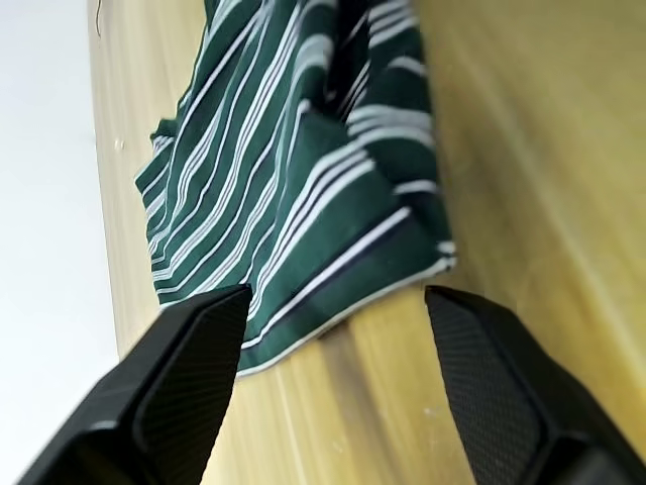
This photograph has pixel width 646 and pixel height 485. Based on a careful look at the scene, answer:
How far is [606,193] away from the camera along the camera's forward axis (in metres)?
0.07

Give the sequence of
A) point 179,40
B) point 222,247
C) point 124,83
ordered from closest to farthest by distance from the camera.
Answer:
point 222,247 < point 179,40 < point 124,83

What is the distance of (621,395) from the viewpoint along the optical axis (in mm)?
65

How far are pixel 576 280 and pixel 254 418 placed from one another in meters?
0.17

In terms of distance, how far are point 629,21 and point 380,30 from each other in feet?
0.22

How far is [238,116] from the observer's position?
17.5cm

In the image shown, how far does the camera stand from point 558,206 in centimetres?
7.2

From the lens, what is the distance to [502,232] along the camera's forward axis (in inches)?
3.21

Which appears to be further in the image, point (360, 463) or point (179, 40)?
point (179, 40)

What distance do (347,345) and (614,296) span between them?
3.21 inches

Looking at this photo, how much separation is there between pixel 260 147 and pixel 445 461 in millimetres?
156

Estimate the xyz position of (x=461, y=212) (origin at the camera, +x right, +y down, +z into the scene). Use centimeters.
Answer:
(3.9, -1.4, 8.9)

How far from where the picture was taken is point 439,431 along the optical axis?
9.5cm

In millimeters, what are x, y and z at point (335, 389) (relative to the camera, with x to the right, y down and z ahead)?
(3, 53, 127)

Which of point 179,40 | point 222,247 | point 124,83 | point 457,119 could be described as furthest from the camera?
point 124,83

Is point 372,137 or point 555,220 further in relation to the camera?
point 372,137

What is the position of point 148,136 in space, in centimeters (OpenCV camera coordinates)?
(-19.8, -13.9, 33.7)

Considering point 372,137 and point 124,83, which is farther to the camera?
point 124,83

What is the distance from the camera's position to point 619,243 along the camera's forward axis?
0.212 ft

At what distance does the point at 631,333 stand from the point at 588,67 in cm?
5.9

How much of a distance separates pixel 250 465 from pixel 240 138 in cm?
18.7

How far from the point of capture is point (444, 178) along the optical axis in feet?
0.30

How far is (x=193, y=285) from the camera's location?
0.23 metres
